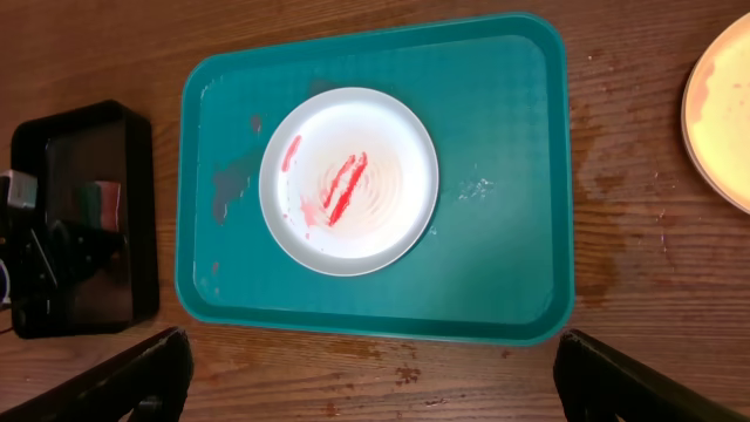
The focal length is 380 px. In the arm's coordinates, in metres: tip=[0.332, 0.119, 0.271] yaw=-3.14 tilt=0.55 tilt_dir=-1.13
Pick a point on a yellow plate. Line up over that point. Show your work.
Yellow plate: pixel (721, 111)
Spot straight below the gripper: (446, 266)
Offset right in the image ≈ 0.218 m
Offset up in the image ≈ 0.129 m
Image right, in the arm's axes = (cos(yaw), sin(yaw)) = (cos(-3.14), sin(-3.14)) = (-1.000, -0.002)
Image up, in the arm's axes = (-sin(yaw), cos(yaw)) = (0.002, -1.000)
Move = offset right * image right + offset up * image up = 0.218 * (-1.000, -0.002) + 0.129 * (0.002, -1.000) = (-0.218, -0.129) m
New position = tip + move = (0.332, 0.119) + (-0.218, -0.129) = (0.114, -0.010) m
Length of the move = sqrt((-0.218)^2 + (-0.129)^2) = 0.253 m
Lined up before moving (within 0.02 m)? 0.253 >= 0.02, so no
